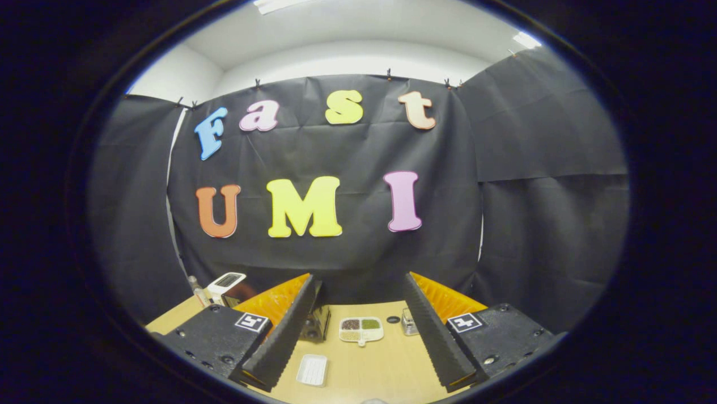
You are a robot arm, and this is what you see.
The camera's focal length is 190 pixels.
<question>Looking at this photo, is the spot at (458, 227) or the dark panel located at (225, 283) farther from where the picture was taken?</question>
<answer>the spot at (458, 227)</answer>
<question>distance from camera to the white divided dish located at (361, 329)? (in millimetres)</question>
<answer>506 mm</answer>
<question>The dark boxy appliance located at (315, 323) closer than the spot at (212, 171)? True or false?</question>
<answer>true</answer>
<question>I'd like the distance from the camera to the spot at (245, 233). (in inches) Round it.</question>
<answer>30 in</answer>
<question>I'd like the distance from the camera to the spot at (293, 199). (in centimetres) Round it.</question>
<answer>82 cm</answer>
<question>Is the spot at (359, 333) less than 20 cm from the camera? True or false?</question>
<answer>false</answer>
